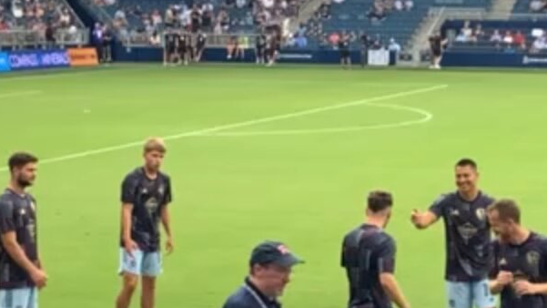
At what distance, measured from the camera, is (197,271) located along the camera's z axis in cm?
1688

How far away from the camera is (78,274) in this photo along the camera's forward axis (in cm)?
1672

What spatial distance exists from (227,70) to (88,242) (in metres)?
42.7

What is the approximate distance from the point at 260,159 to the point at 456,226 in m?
16.2

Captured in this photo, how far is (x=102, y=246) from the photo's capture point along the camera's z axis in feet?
60.7

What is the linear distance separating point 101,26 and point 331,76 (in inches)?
597

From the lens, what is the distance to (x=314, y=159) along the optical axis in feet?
91.3

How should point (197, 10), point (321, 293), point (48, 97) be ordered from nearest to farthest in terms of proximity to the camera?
1. point (321, 293)
2. point (48, 97)
3. point (197, 10)

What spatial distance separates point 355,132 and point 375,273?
75.3 feet

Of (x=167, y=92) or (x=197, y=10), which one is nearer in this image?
(x=167, y=92)

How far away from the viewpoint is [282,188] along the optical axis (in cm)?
2365

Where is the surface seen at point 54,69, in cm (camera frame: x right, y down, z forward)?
(-985, -378, 6105)

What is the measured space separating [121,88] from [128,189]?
35.7m

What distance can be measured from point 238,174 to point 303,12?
153 ft

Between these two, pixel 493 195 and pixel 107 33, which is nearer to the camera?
pixel 493 195

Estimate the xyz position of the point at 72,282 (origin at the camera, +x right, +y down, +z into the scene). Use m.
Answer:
(-2.42, 1.55, 16.26)

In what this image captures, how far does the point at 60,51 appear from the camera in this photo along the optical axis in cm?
6302

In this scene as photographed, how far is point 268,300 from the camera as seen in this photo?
7571 mm

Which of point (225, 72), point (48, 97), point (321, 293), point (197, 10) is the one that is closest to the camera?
point (321, 293)

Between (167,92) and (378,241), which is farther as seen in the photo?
(167,92)

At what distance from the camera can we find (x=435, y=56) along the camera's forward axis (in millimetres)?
62851

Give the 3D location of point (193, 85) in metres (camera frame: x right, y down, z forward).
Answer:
(-3.00, -2.58, 50.72)

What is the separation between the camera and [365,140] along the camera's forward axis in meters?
31.1
